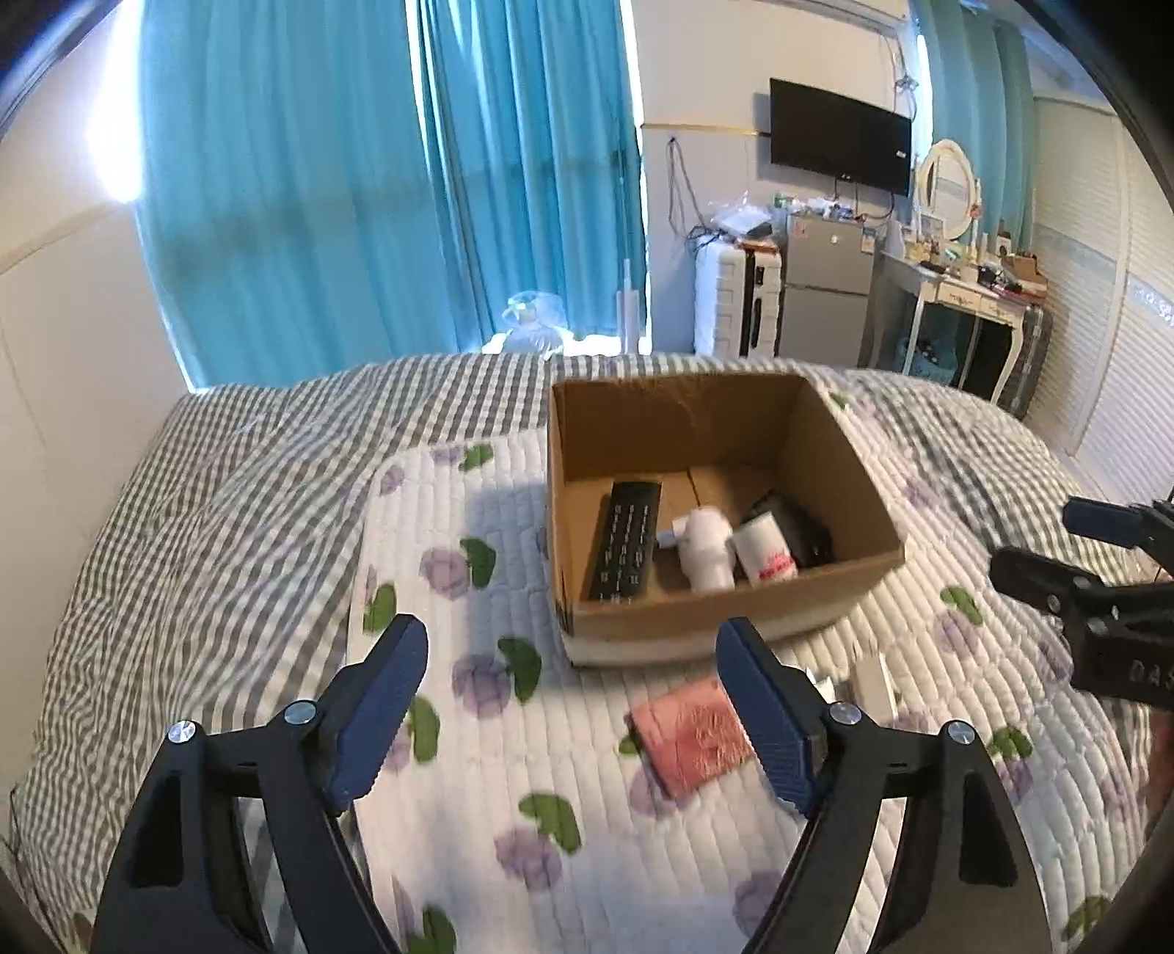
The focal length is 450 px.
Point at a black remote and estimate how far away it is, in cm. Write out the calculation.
Location: (624, 540)
Endpoints: (598, 534), (655, 549)
Apparent size = √((655 − 598)² + (549 − 534)²) = 59 px
Real size ≈ 4.5 cm
Distance = focal length × real size / apparent size = 450 × 4.5 / 59 = 34.3 cm
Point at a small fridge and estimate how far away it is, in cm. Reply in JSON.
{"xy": [826, 287], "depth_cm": 137.4}
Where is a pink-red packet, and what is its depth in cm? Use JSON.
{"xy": [694, 734], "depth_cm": 25.0}
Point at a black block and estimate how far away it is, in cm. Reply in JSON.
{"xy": [797, 525], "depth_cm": 31.0}
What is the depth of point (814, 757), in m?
0.061
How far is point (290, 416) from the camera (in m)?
0.507
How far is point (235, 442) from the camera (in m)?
0.496
